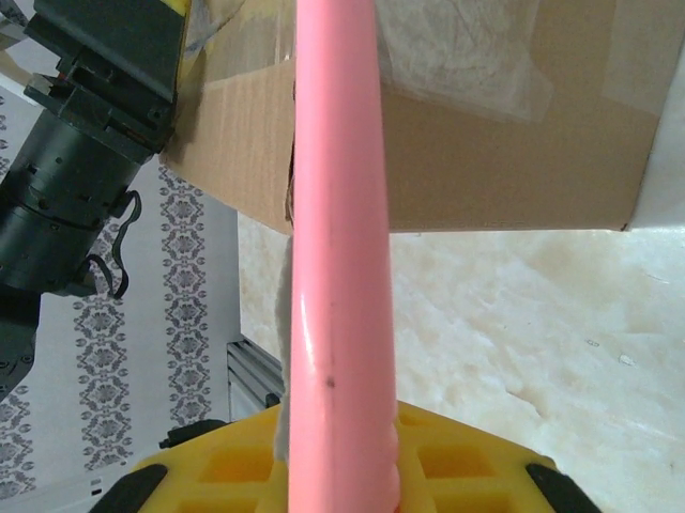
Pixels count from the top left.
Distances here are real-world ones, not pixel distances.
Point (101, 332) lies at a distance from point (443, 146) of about 703mm.
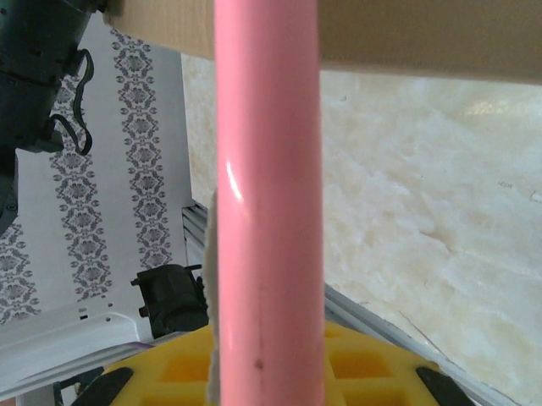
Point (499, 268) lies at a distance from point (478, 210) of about 35mm.
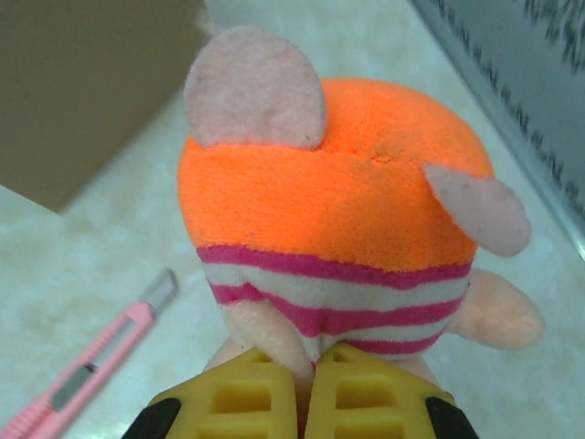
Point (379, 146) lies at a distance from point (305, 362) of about 48mm.
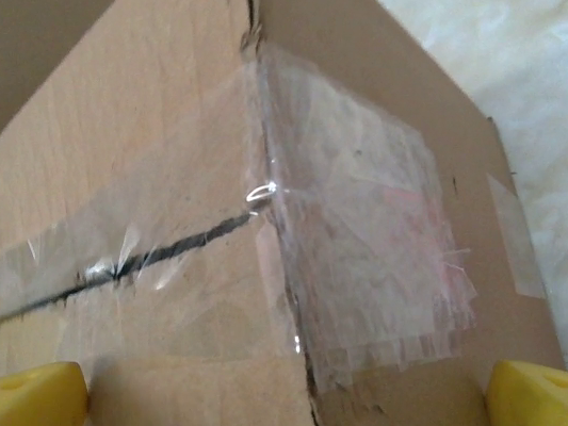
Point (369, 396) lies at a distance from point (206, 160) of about 48mm.
